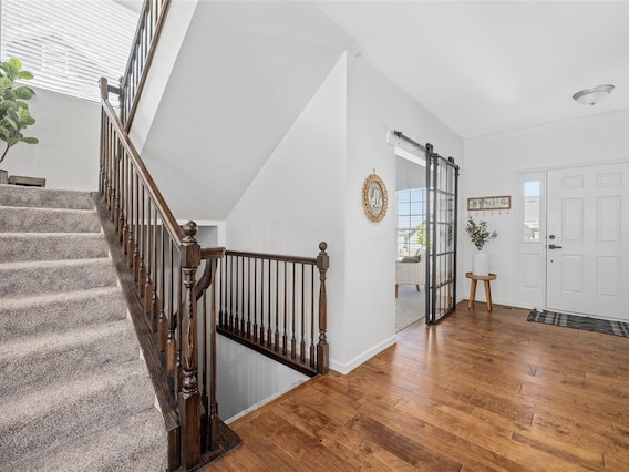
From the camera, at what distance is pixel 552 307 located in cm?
443

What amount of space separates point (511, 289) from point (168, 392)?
492cm

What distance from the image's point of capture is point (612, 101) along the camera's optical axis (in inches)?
145

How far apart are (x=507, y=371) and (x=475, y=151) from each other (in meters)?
3.71

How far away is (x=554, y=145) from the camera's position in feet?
14.4

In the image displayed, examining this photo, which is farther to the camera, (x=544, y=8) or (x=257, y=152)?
(x=257, y=152)

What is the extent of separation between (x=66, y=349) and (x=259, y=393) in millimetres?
2029

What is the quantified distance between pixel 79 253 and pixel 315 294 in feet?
6.12

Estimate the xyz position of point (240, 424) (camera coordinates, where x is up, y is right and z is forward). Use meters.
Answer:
(-1.16, -0.45, 1.89)

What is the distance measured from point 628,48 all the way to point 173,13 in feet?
12.2

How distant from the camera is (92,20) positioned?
3.60m

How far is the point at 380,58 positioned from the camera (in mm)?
2826

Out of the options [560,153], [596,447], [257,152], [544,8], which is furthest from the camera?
[560,153]

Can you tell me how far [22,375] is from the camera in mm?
1481

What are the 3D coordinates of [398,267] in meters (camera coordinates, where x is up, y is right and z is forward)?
(-0.59, 1.56, 5.70)

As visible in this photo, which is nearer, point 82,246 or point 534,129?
point 82,246

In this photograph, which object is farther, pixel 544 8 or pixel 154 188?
pixel 544 8

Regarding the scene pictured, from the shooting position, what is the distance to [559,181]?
437cm

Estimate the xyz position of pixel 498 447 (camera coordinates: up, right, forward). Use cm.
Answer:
(-117, 102, 169)

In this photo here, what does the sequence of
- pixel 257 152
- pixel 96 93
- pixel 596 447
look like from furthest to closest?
pixel 96 93 > pixel 257 152 > pixel 596 447

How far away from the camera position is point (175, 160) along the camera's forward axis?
2808 mm

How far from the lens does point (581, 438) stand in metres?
1.77

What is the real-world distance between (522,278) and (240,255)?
423 centimetres
